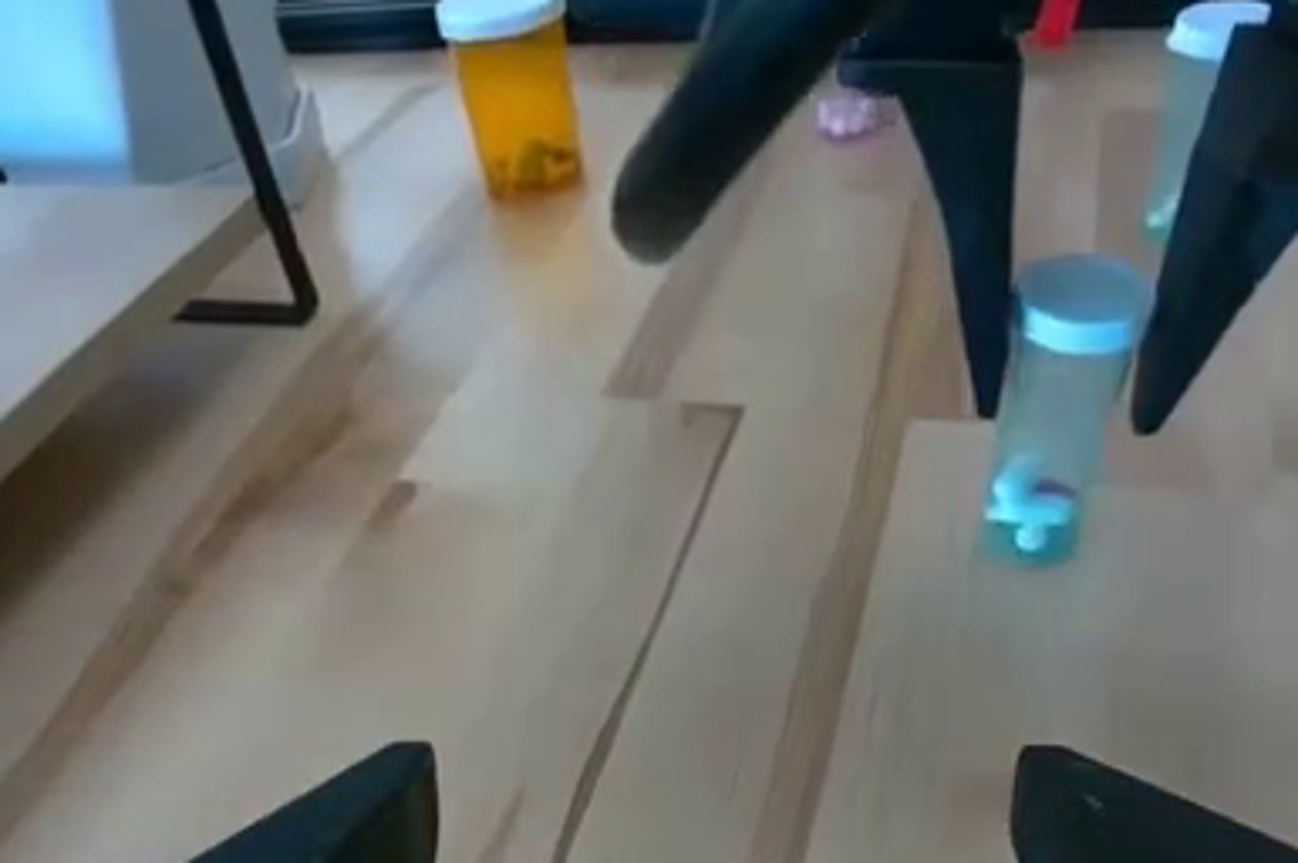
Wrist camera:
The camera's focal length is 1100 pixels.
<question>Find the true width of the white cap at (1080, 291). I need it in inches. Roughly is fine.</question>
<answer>1 in</answer>
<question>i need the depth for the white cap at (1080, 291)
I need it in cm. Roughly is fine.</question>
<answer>21 cm</answer>
